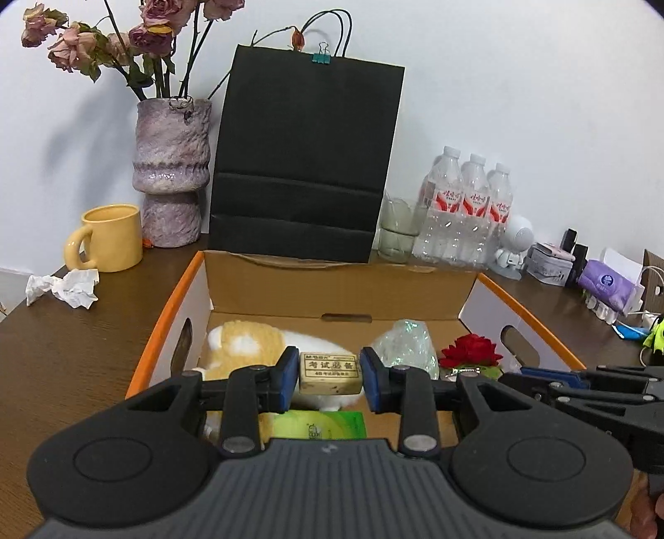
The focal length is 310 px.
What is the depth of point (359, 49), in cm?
44.3
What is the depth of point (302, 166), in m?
0.426
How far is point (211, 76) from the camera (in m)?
0.437
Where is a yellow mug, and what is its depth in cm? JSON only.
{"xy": [108, 239], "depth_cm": 33.8}
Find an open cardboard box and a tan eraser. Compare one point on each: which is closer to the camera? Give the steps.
Open cardboard box: pixel (332, 290), depth ~ 33.5 cm
Tan eraser: pixel (330, 373), depth ~ 13.3 cm
Comparison: 13.3 < 33.5
Closer to the camera: tan eraser
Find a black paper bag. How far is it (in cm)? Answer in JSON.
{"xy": [303, 166], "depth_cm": 42.6}
